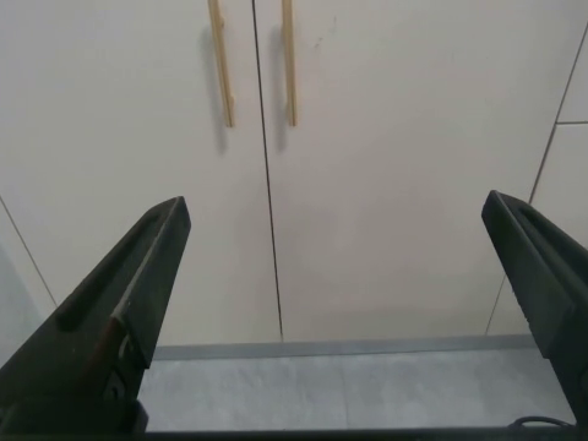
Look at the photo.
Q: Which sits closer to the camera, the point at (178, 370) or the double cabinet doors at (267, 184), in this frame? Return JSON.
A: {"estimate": "double cabinet doors at (267, 184)"}
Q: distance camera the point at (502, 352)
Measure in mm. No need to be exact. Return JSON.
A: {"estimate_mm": 842}
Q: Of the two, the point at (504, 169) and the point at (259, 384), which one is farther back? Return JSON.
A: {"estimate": "point at (259, 384)"}
